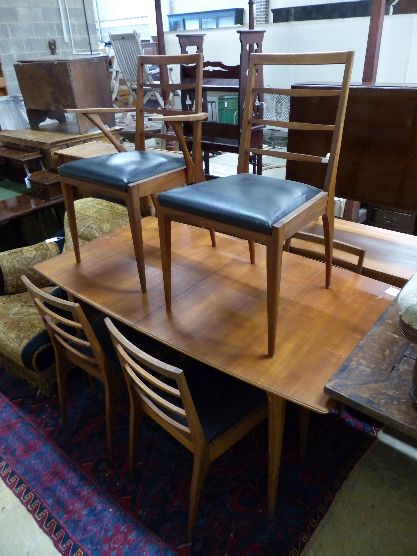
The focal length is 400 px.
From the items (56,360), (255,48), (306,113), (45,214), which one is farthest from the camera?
(45,214)

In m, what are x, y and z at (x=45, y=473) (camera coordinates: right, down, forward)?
(-0.65, 0.77, 1.59)

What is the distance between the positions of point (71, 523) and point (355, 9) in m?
6.43

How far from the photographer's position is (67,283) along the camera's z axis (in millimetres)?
1818

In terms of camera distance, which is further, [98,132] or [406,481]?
[98,132]

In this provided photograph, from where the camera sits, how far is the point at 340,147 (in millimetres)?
2025

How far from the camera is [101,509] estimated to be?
56.9 inches

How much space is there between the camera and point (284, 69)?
18.4 feet

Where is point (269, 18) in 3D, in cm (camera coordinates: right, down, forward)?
(96, -412, 639)

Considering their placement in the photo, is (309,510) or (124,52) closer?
(309,510)

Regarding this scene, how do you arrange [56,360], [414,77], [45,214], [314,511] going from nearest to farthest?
[314,511], [56,360], [45,214], [414,77]

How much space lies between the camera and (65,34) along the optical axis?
15.5 ft

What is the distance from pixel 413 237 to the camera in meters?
2.06

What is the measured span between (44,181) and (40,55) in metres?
2.84

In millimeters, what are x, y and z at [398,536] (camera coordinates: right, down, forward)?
(621, 844, 1314)

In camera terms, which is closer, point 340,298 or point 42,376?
point 340,298

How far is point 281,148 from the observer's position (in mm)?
5930

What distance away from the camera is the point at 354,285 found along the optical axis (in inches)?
64.7

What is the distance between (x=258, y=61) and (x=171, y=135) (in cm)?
69

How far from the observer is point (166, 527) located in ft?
4.53

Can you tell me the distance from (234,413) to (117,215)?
152 cm

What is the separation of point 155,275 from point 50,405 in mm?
810

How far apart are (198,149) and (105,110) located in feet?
1.63
